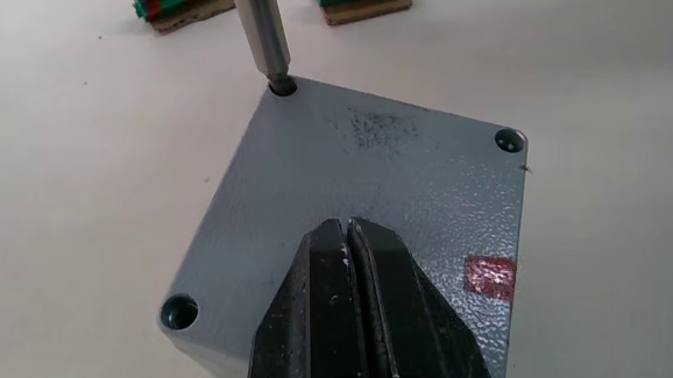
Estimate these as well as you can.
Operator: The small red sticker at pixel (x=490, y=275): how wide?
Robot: 1.1 cm
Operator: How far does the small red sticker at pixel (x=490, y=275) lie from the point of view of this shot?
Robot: 10.1 cm
